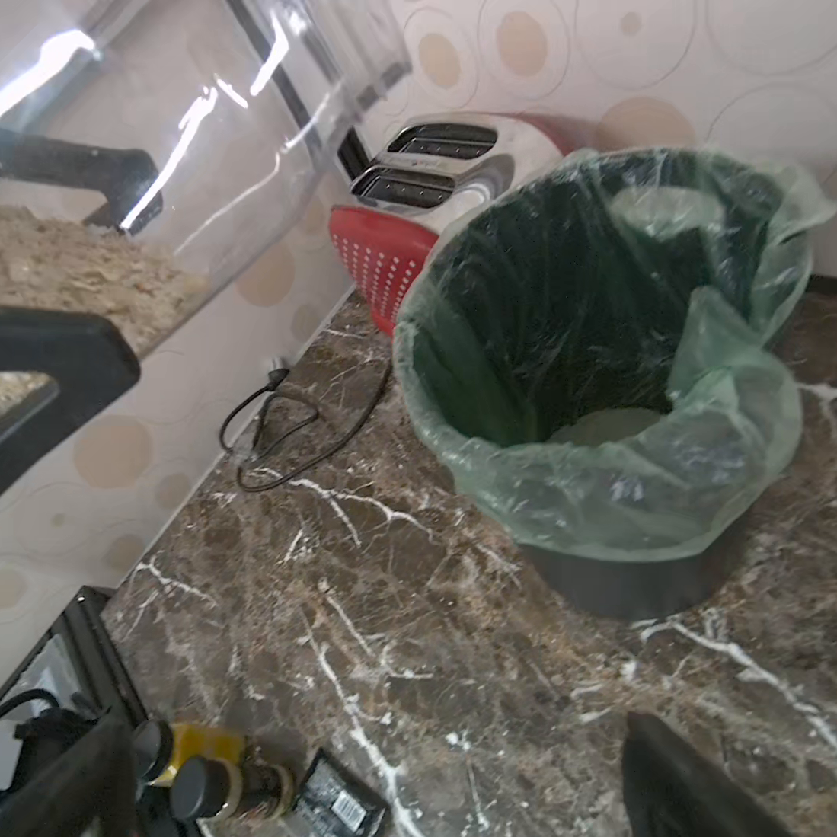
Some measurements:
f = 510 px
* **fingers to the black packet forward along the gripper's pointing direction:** 18.8 centimeters
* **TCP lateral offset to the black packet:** left by 2.7 centimeters
